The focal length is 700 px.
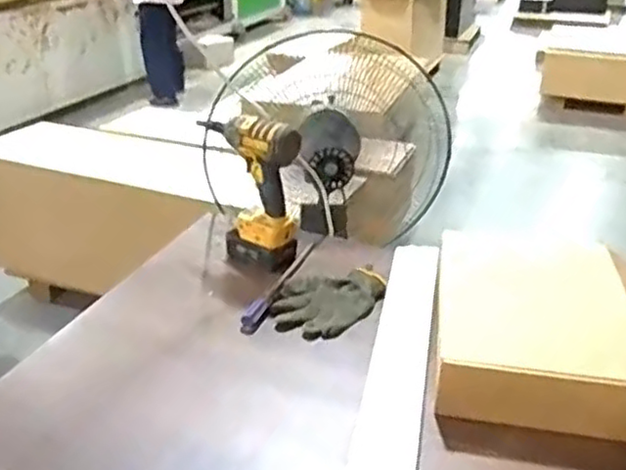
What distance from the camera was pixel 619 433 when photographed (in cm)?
82.0

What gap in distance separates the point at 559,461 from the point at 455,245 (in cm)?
39.6

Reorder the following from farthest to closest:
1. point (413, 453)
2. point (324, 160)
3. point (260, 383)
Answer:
point (324, 160), point (260, 383), point (413, 453)

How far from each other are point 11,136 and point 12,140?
24mm

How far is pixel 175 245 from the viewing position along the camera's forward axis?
120.9cm

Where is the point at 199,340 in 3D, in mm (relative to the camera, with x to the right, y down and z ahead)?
(-163, 150, 999)

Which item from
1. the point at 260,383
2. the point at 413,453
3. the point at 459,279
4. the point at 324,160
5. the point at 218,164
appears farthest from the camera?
the point at 218,164

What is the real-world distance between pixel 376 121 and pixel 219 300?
1886mm

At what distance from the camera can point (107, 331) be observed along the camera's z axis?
0.994 m

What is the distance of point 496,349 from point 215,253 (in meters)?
0.524

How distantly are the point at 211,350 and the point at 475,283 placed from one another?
1.318 feet

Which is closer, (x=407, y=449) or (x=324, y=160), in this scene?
(x=407, y=449)

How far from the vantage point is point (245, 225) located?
1.171 metres

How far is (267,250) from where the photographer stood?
1168 millimetres

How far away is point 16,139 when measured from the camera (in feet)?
8.423

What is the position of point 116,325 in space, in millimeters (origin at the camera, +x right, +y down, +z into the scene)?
(-284, 131, 1007)

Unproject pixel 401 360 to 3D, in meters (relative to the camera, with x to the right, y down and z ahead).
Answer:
(0.120, 0.171, 0.960)

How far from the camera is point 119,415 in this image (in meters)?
0.839

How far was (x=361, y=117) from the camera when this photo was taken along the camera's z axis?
9.122 feet

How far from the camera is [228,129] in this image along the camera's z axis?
110.2cm

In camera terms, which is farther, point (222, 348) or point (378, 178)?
point (378, 178)

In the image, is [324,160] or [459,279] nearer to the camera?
[459,279]

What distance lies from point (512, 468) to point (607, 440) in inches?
4.64
